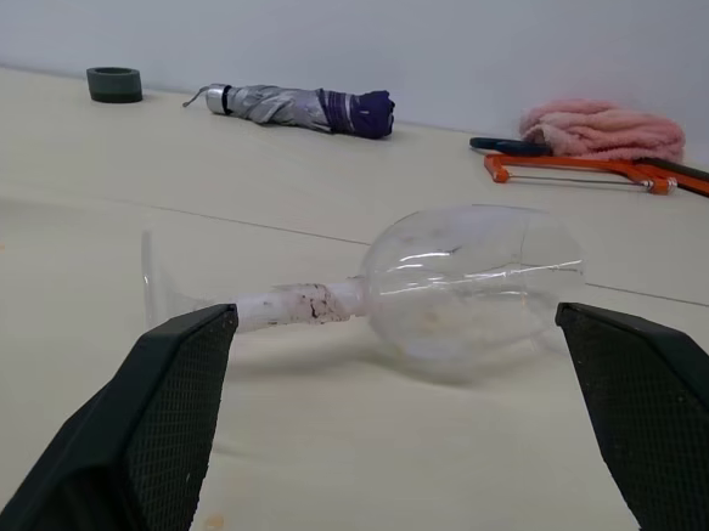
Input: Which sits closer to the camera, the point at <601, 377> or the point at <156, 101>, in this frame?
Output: point at <601, 377>
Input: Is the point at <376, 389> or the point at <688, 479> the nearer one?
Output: point at <688, 479>
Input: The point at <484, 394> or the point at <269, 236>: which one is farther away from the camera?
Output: point at <269, 236>
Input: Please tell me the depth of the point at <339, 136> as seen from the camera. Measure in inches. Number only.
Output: 22.8
